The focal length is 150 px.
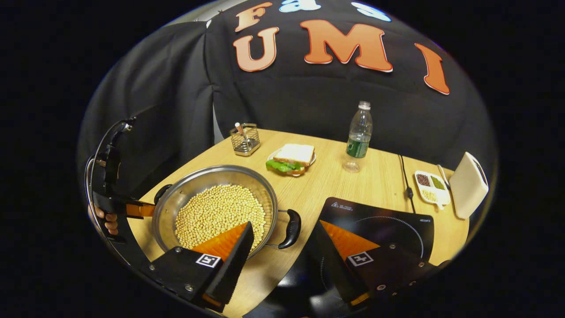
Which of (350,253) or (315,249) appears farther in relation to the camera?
(315,249)

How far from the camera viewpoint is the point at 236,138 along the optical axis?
22.33 inches

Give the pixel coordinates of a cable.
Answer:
(404, 176)

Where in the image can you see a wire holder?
(245,139)

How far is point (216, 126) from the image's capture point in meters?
0.850

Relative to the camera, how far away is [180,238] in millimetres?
178

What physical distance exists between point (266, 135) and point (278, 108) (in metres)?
0.161

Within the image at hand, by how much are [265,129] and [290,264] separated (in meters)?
0.717

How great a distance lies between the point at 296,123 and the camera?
655 millimetres

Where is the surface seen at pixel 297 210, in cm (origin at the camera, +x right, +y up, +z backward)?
(3.2, -12.3, -30.3)

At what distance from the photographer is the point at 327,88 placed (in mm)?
469

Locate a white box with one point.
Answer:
(468,186)

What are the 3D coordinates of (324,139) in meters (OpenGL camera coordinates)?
(0.185, 0.112, -0.607)

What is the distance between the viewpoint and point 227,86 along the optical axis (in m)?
0.672

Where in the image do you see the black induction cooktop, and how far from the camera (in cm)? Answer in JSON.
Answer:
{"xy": [383, 221], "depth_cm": 19.5}

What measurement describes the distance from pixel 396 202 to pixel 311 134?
50.0cm

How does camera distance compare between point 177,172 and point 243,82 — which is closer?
point 177,172

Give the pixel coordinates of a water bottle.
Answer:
(358, 134)

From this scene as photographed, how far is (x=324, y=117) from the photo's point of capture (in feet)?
1.860

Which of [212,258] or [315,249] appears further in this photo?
[315,249]

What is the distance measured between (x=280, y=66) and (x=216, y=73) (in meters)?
0.428

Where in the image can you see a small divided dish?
(430, 186)

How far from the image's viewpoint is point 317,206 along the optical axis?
1.010ft
